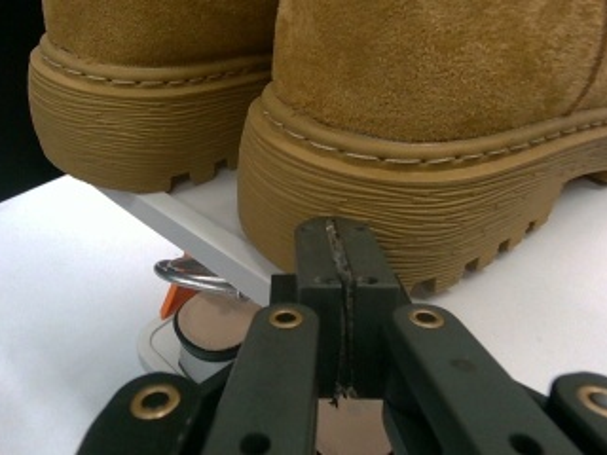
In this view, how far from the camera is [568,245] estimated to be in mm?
142

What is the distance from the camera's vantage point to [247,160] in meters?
0.127

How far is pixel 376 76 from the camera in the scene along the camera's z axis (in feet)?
0.326

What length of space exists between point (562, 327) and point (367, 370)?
0.068m

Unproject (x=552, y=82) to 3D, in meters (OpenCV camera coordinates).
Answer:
(0.063, -0.037, 0.105)

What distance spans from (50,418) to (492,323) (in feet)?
0.905

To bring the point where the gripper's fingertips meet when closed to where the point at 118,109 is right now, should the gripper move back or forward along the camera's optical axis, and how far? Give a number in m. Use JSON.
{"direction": "forward", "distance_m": 0.025}

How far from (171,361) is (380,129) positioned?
241mm

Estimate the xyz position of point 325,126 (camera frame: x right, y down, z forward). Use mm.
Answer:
(6, -27, 111)

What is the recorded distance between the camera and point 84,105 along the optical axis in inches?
5.43

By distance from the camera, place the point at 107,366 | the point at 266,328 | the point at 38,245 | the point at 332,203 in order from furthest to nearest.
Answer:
1. the point at 38,245
2. the point at 107,366
3. the point at 332,203
4. the point at 266,328

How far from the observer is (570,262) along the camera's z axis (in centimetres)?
13.5

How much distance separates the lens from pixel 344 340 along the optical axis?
79 mm

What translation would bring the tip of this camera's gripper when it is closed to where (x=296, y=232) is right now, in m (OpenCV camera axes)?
(-0.007, -0.005, -0.021)

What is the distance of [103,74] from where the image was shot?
0.444ft

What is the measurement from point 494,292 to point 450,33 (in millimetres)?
74

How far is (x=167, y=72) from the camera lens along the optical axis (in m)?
0.140

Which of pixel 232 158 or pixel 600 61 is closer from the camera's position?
pixel 600 61

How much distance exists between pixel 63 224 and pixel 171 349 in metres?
0.208

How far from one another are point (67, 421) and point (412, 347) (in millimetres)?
277

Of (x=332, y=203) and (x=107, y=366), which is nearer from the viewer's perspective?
(x=332, y=203)

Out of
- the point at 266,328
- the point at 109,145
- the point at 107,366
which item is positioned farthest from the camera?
the point at 107,366

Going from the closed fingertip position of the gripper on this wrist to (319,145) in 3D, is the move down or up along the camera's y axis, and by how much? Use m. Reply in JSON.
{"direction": "up", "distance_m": 0.028}

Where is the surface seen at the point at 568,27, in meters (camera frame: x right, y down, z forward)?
(0.062, -0.047, 0.098)

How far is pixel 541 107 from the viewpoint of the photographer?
0.358ft

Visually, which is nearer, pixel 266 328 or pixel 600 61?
pixel 266 328

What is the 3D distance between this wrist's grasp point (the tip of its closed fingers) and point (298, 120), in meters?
0.037
